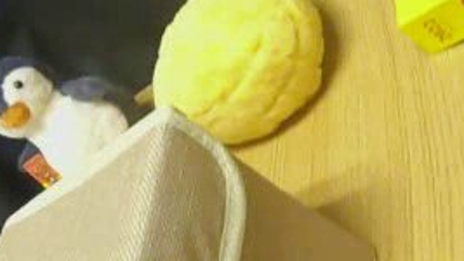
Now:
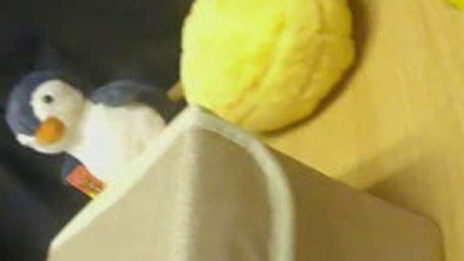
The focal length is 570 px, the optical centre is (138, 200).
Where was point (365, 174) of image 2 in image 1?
[315, 195]
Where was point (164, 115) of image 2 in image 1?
[128, 116]
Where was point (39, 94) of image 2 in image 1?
[10, 79]
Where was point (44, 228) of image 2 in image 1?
out of view
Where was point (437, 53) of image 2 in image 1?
[399, 90]
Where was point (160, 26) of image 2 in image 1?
[137, 31]
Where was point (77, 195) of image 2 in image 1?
[30, 183]
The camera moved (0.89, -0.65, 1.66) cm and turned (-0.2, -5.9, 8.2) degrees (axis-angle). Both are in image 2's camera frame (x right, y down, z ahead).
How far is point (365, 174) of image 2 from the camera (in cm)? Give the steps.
Same point in image 1: (315, 195)
Lens distortion: too large to triangulate
Depth by eye: about 37.0 cm
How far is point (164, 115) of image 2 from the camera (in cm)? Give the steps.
Same point in image 1: (128, 116)
Lens distortion: too large to triangulate
Depth by eye: about 62.6 cm
